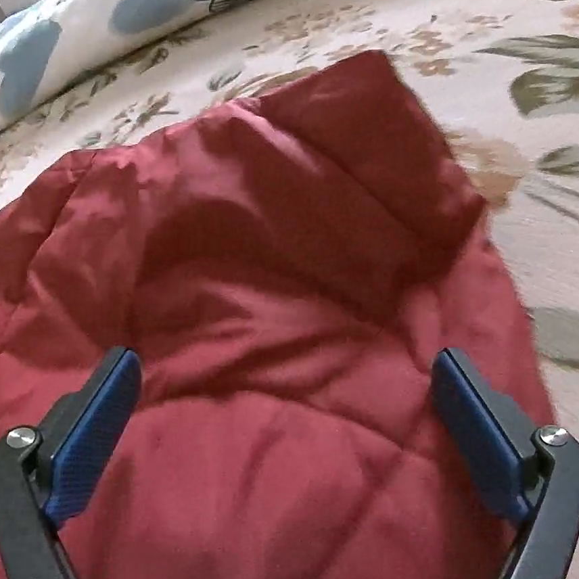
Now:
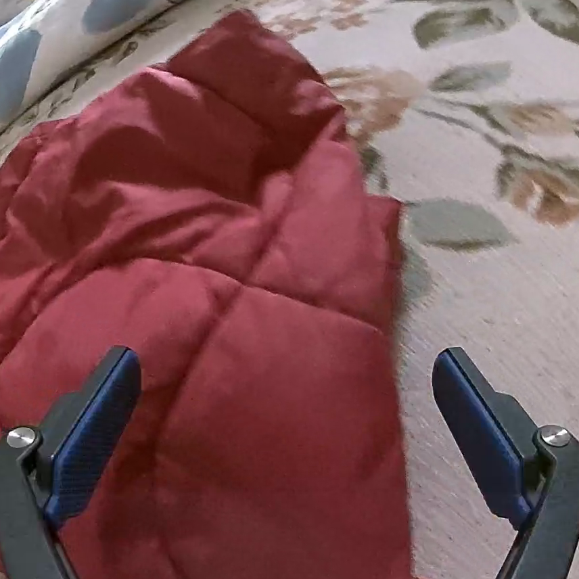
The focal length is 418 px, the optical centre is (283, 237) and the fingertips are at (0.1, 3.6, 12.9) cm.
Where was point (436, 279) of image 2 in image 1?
[555, 402]
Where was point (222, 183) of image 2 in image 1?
[350, 298]
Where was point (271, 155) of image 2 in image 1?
[413, 266]
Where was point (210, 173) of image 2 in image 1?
[334, 282]
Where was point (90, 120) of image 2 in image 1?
[159, 176]
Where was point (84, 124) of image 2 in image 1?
[147, 179]
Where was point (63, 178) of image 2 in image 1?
[121, 259]
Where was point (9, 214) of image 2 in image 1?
[33, 276]
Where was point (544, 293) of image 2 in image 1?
out of view
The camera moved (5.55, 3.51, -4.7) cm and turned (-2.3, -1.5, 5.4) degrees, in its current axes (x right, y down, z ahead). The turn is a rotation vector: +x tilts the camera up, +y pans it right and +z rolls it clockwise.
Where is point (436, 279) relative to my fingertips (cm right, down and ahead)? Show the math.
Same point in image 1: (555, 402)
Lens distortion: too large to triangulate
Depth by eye ~ 19.3 cm
Right of the camera ~ 7.4 cm
Down from the camera ~ 2.1 cm
Offset = (right, down, depth) - fingertips = (7.4, 2.1, 19.3) - (0.1, 3.6, 12.9) = (7.3, -1.5, 6.4) cm
Between the fingers? no
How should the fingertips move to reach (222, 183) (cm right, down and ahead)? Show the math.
Same point in image 1: (350, 298)
Lens distortion: small
Without the rotation = (350, 298) rotated by (2.3, 1.5, -5.4) degrees = (366, 274)
Shift in x = 366 - 222 = 144 px
Pixels from centre = 366 - 283 = 83 px
Depth = (focal length * move right - pixels from centre * move ahead) / shift = (418 * 5.55 - 83 * (-4.7)) / 144 = (2319.9 - (-390.1)) / 144 = 2710 / 144 = 18.8 cm
Right of the camera = (x - centre x) * depth / focal length = (222 - 283) * 18.8 / 418 = -2.7 cm
Down from the camera = (y - centre y) * depth / focal length = (183 - 237) * 18.8 / 418 = -2.4 cm
Offset = (right, down, depth) - fingertips = (-2.7, -2.4, 18.8) - (0.1, 3.6, 12.9) = (-2.8, -6.0, 5.9) cm
Between the fingers? no
